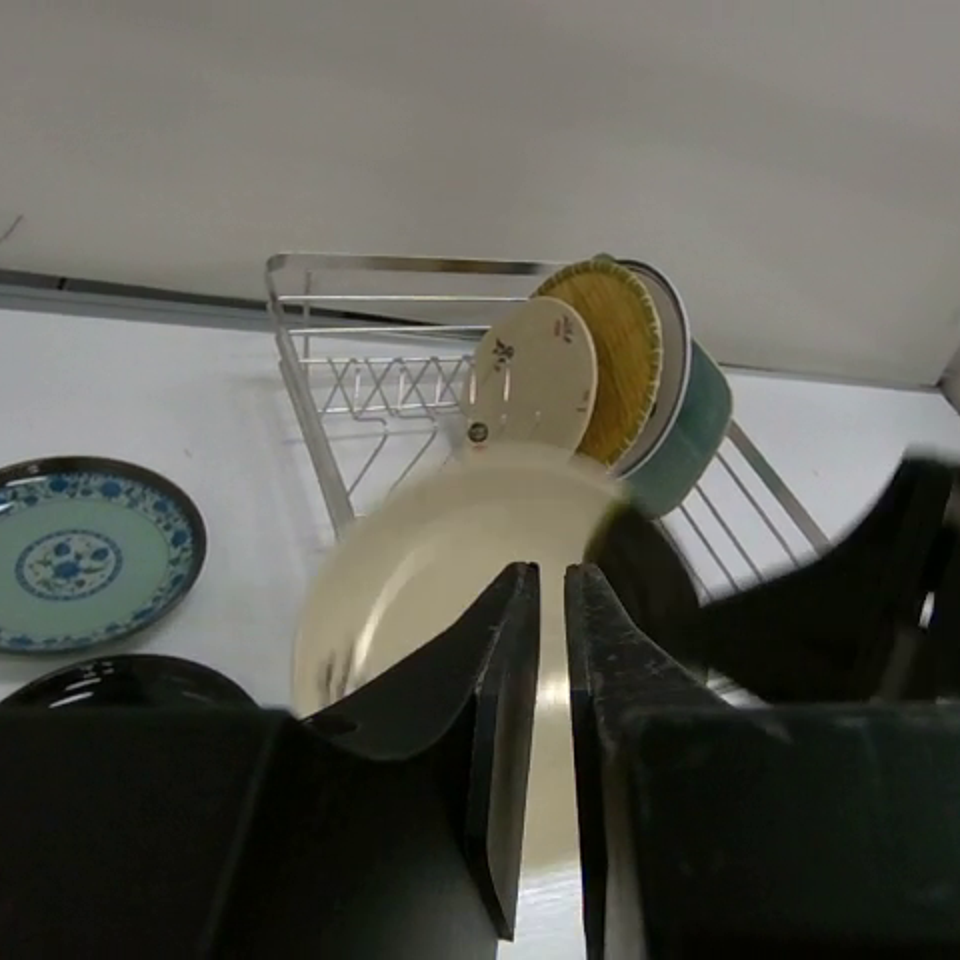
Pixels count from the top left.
The forward offset of the cream plate near 531,395 from the gripper's fingertips along the approach axis is 34 centimetres.
In this image, the cream plate near 531,395 sits on the gripper's left.
Along the gripper's pointing direction, the blue-patterned plate near 65,555 lies ahead of the fingertips by 18 centimetres.
The blue-patterned plate near 65,555 is positioned to the gripper's left.
